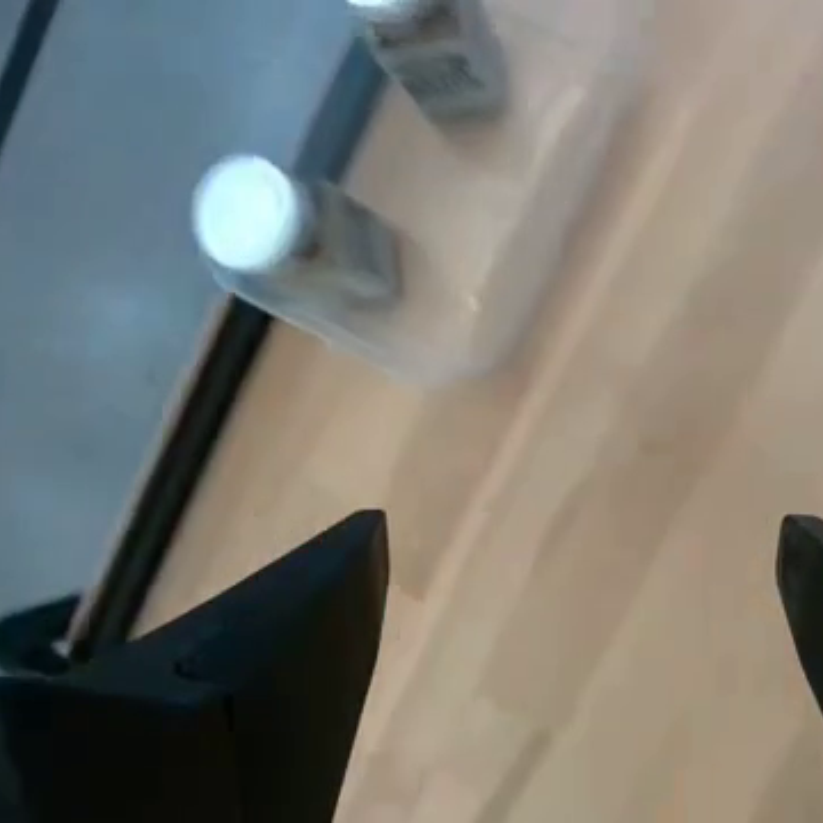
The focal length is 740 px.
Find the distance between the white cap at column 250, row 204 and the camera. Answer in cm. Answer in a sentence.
In this image, the depth of the white cap at column 250, row 204 is roughly 29 centimetres.

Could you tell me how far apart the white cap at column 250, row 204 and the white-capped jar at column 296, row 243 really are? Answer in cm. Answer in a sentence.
Measured point to point, the white cap at column 250, row 204 and the white-capped jar at column 296, row 243 are 2 centimetres apart.

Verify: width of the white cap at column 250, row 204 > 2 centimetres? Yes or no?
Yes

